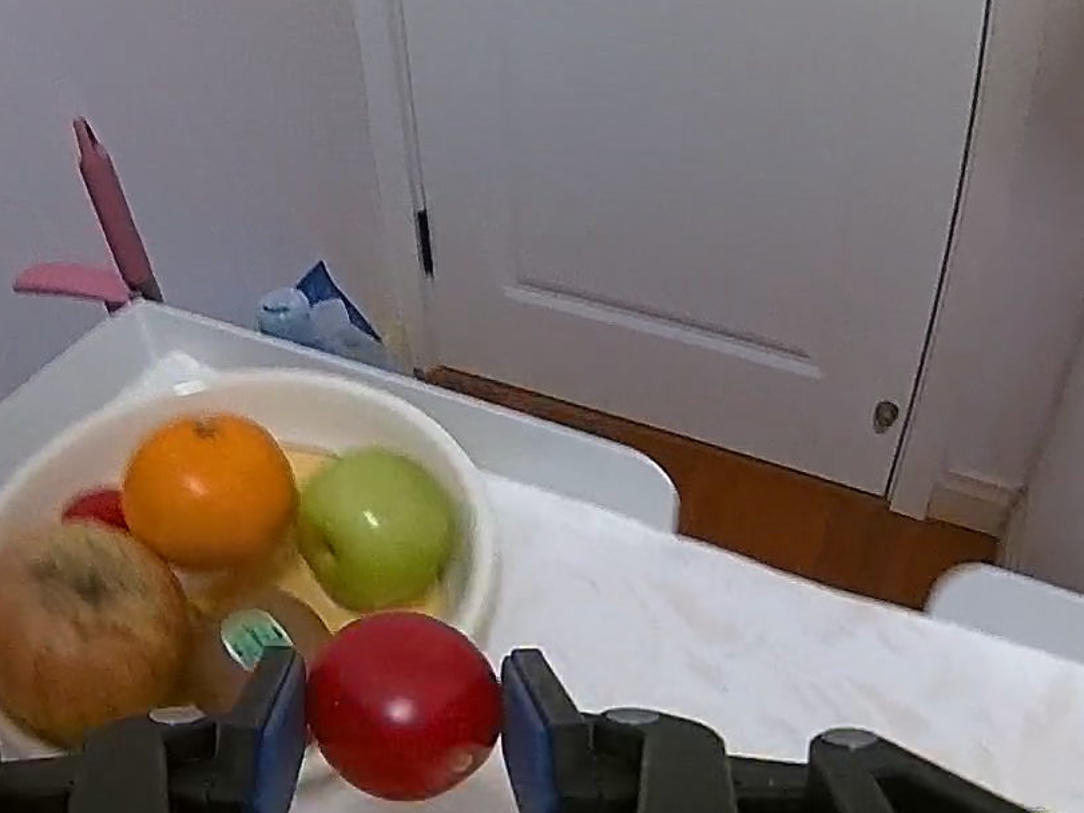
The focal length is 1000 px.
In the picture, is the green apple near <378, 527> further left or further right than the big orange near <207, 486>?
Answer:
Right
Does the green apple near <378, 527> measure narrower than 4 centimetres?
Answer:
No
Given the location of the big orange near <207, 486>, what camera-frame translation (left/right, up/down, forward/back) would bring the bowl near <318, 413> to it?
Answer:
Left 3.1 centimetres / down 2.6 centimetres / back 8.5 centimetres
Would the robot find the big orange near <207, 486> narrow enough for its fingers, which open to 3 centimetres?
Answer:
No
